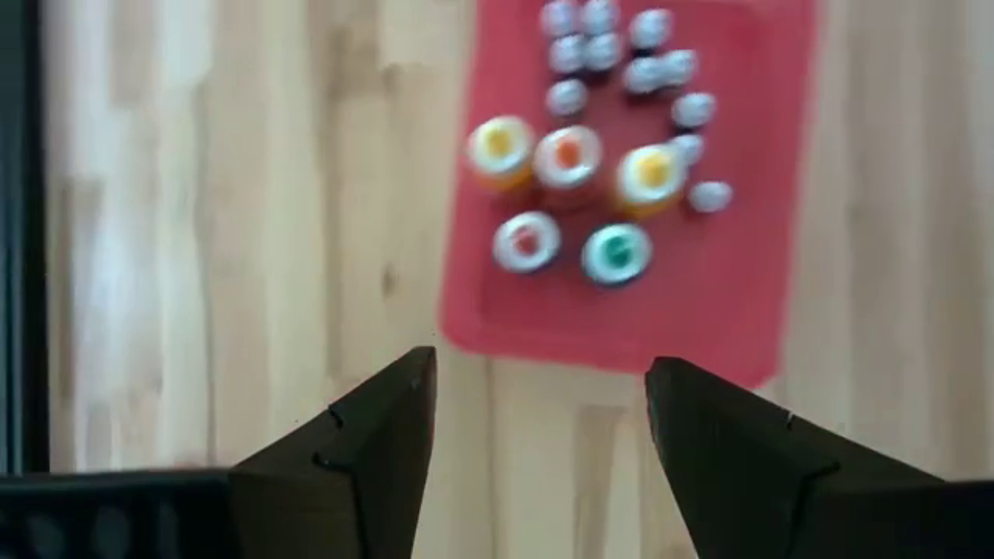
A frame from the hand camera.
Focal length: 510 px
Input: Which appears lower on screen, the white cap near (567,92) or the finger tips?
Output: The finger tips.
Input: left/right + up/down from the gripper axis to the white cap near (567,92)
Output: 3.3 cm right, 6.2 cm up.
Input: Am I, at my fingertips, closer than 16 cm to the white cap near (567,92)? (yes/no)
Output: No.
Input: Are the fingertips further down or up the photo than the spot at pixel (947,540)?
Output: Up.
